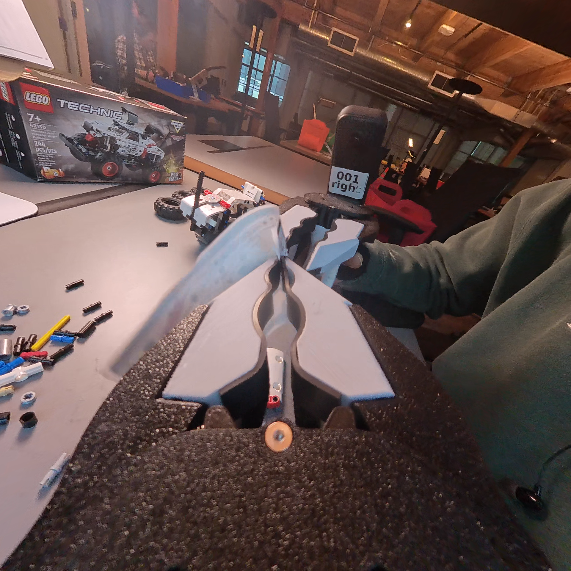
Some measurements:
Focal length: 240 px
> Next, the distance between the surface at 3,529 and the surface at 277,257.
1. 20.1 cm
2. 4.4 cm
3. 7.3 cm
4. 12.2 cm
1
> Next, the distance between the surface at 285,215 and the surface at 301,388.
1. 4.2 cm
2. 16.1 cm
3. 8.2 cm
2
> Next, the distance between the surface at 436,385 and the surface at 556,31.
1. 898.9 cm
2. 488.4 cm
2
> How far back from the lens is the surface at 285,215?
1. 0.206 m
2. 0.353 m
1
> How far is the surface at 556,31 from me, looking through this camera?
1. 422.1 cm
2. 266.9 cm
2
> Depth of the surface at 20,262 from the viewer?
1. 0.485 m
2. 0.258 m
2
